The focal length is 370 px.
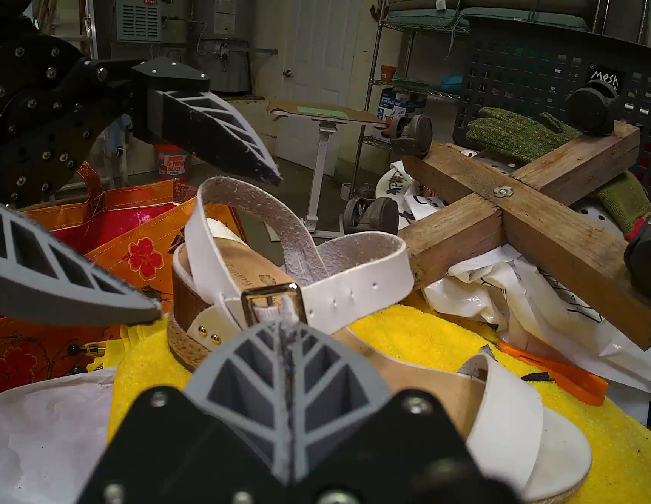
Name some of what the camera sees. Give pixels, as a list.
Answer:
- buckle [270,297]

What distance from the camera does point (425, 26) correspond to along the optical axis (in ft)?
6.57

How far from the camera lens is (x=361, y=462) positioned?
62 mm

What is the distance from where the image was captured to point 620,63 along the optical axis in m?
0.47

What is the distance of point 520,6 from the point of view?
1.61 m

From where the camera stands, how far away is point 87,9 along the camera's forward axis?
5.931ft

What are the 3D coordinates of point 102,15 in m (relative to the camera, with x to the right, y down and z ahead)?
(-1.553, -1.665, 2.156)

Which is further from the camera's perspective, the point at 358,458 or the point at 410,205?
the point at 410,205

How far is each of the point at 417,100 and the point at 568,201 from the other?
2111mm

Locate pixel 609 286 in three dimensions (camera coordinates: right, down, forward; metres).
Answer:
(0.185, 0.024, 0.229)

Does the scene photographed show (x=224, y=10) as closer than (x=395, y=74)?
No

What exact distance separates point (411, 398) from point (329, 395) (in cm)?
1.8

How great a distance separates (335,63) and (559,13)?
169.2 cm

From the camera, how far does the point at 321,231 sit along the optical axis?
240.2 centimetres

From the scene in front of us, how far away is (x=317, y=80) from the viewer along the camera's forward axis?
2.96 meters

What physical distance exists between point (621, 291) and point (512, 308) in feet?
0.30

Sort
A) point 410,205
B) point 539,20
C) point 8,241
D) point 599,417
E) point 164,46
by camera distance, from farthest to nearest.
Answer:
point 164,46 > point 539,20 > point 410,205 > point 599,417 > point 8,241

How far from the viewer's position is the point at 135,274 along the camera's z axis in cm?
30.8
